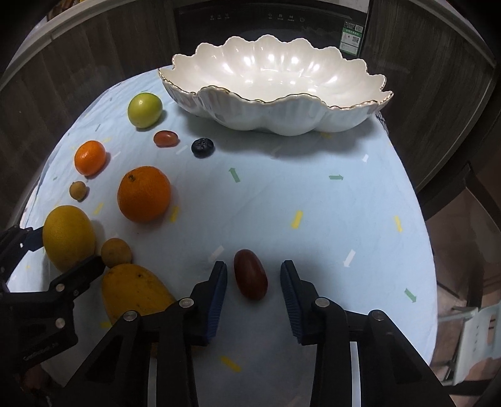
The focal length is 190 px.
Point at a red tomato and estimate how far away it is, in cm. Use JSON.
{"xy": [250, 274], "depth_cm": 11.3}
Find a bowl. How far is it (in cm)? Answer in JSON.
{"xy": [282, 122], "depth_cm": 13.7}
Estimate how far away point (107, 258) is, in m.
0.108
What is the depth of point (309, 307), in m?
0.077
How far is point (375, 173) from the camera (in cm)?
16.3
